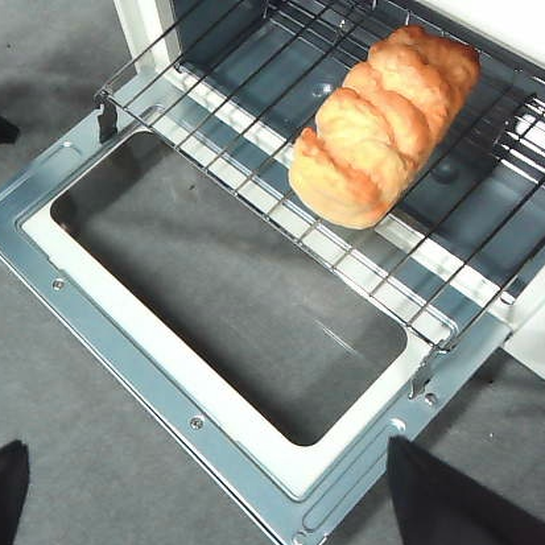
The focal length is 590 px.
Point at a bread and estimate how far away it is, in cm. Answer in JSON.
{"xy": [395, 108], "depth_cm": 27.2}
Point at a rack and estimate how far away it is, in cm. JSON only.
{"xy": [221, 85], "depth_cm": 41.5}
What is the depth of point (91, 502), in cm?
35.0
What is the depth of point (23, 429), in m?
0.373
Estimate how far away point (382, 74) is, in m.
0.280
